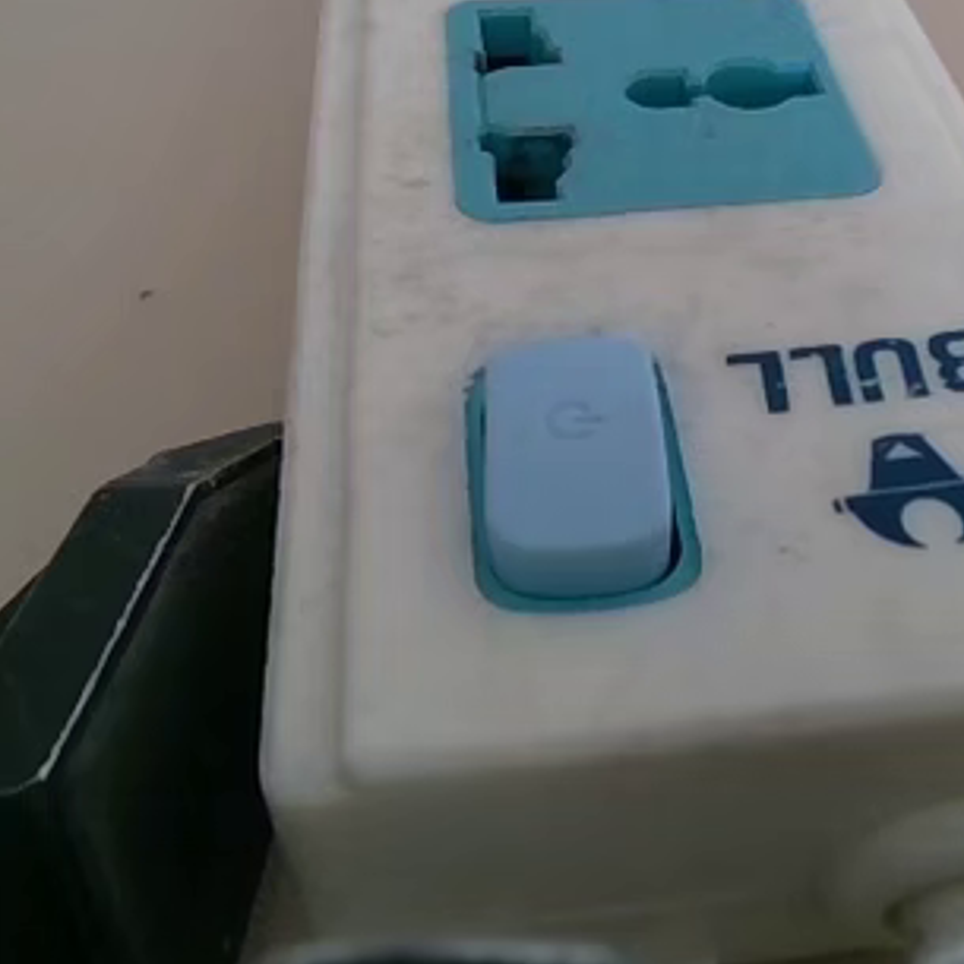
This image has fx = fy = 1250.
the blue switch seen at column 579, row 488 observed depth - 67 mm.
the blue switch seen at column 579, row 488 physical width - 10 mm.
